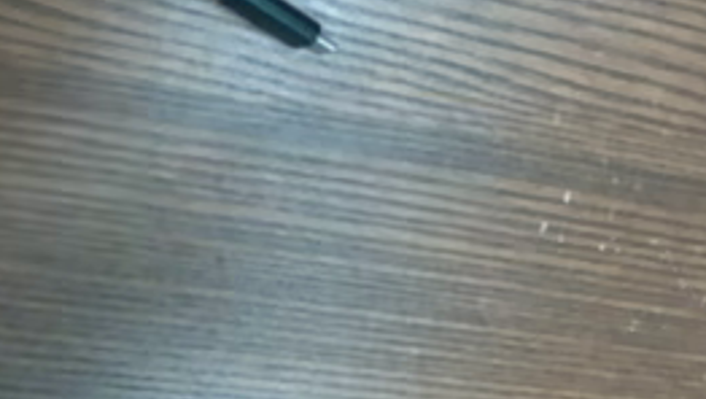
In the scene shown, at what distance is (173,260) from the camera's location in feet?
0.74

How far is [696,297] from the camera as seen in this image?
270 mm

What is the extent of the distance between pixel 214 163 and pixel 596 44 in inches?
4.30

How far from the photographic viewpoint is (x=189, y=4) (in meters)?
0.21

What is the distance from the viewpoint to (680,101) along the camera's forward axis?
0.25 m

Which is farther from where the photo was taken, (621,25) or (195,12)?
(621,25)

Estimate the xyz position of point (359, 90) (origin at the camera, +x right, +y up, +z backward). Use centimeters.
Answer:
(0.2, 2.8, -23.0)

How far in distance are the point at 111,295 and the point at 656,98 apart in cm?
16.0

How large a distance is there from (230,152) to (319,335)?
2.25 inches

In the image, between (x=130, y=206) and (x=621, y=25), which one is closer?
(x=130, y=206)

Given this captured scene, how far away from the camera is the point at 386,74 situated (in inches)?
9.08

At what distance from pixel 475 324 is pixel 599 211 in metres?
0.05

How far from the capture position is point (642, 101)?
25.0cm

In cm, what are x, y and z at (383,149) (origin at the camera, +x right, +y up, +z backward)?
(0.8, 1.3, -23.5)

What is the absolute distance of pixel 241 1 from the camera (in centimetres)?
21.4

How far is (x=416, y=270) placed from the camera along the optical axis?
24.5 centimetres

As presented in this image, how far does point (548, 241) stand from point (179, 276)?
0.344 ft

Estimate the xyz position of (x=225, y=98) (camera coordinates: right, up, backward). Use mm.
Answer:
(-32, 25, -221)

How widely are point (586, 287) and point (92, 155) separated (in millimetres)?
145

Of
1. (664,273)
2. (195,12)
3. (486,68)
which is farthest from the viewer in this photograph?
(664,273)

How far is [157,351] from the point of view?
0.23m

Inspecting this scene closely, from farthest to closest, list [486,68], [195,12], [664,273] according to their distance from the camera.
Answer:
[664,273] → [486,68] → [195,12]

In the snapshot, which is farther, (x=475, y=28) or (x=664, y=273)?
(x=664, y=273)
